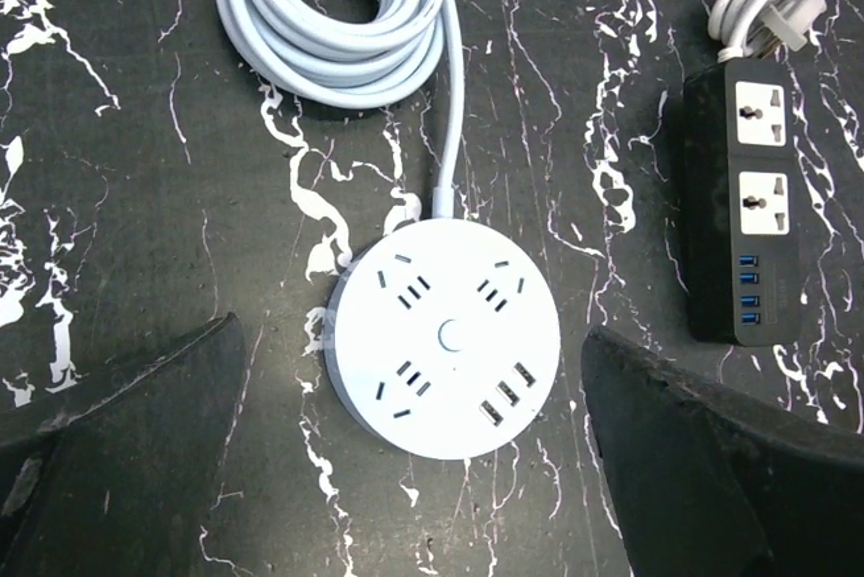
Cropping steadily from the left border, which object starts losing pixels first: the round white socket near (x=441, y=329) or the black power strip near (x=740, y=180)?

the round white socket

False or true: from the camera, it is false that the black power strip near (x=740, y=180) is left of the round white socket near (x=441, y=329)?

true

